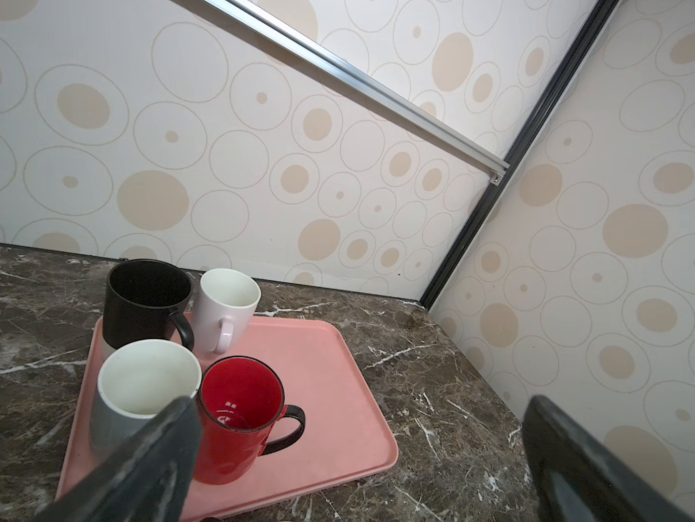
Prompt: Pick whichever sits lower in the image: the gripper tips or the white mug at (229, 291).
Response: In the image, the gripper tips appear lower than the white mug at (229, 291).

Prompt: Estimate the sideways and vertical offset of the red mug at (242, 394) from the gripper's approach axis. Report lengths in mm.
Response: Move the gripper 138 mm left and 246 mm down.

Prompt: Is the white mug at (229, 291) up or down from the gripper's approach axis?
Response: It's down.

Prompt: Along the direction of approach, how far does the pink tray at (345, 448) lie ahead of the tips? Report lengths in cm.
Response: 20.7 cm.

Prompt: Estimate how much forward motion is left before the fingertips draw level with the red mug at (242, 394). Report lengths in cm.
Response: Looks like 19.9 cm.

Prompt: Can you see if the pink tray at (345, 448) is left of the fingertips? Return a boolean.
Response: True

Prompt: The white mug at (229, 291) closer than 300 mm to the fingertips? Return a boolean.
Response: False

